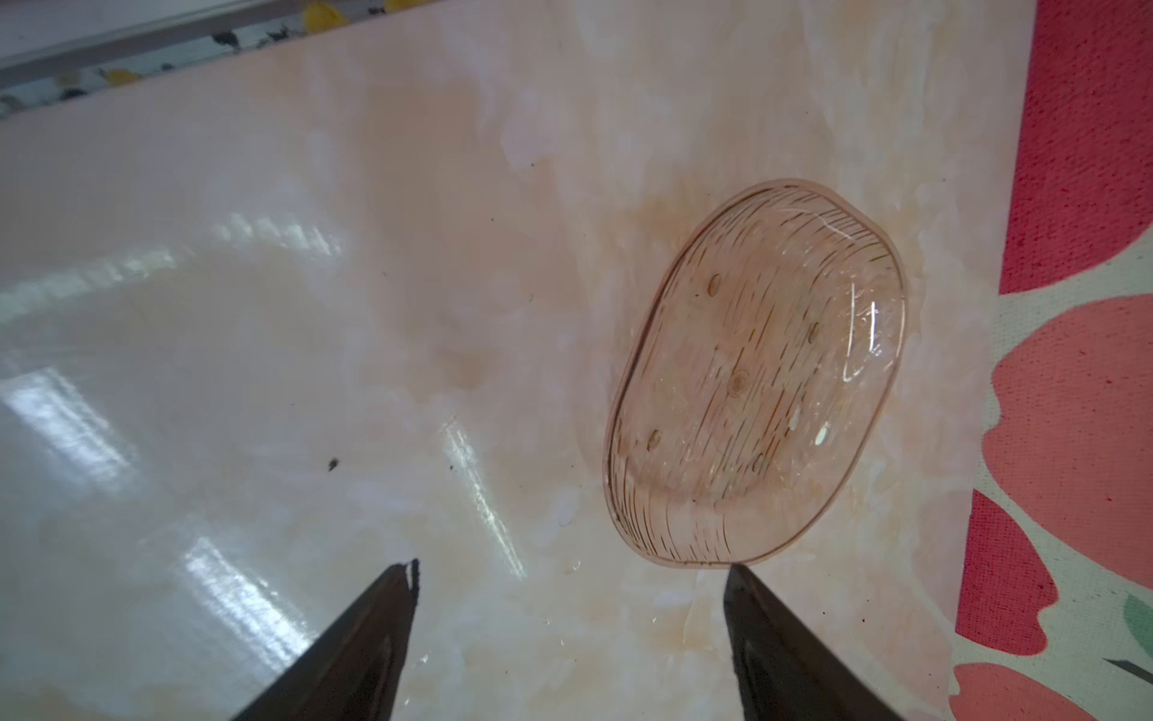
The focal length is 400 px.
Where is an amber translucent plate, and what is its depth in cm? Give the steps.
Pixel: (766, 354)
Opposite edges: (677, 565), (835, 194)
Size in the image = √((835 − 677)² + (565 − 194)²) = 403 px
Actual size ≈ 17.0 cm
Depth = focal length × actual size / size in the image = 400 × 17.0 / 403 = 16.9 cm
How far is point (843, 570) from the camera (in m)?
0.26
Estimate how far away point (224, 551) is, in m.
0.12
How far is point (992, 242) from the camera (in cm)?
22.5
